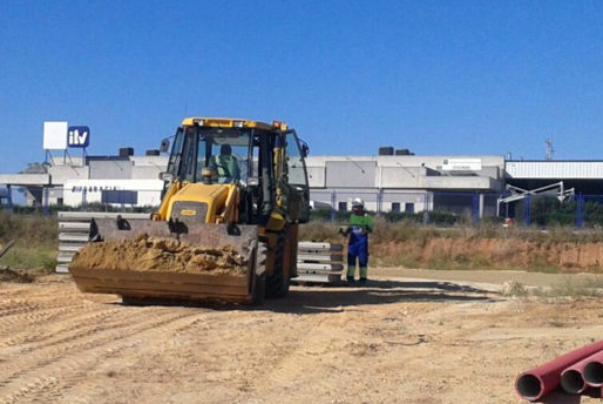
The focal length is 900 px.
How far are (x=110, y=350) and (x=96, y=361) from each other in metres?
0.63

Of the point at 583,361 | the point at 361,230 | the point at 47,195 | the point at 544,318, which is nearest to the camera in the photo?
the point at 583,361

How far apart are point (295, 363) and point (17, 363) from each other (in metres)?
2.71

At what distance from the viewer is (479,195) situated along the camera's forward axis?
1469 inches

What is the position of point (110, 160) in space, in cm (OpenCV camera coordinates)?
(-1276, -279, 5976)

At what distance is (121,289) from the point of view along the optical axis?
1329 cm

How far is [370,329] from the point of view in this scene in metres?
11.6

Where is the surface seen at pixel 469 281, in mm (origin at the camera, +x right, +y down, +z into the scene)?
(4410, 2078, 23657)

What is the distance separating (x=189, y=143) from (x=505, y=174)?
47.7 m

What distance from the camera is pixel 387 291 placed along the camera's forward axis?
18.5 meters

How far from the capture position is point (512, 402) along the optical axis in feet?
23.6

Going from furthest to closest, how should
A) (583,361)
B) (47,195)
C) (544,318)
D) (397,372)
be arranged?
(47,195) > (544,318) > (397,372) > (583,361)

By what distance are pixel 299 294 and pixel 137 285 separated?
492cm

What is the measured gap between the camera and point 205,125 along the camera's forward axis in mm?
15080

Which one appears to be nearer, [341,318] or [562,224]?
[341,318]

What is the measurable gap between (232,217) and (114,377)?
620 cm

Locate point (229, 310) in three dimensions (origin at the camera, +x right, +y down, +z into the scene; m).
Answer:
(-1.08, 1.63, 13.42)

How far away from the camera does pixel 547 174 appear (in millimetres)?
59406

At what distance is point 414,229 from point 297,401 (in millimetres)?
25808

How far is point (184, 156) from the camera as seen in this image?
15.0m

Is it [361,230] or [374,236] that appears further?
[374,236]

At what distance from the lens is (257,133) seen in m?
15.1
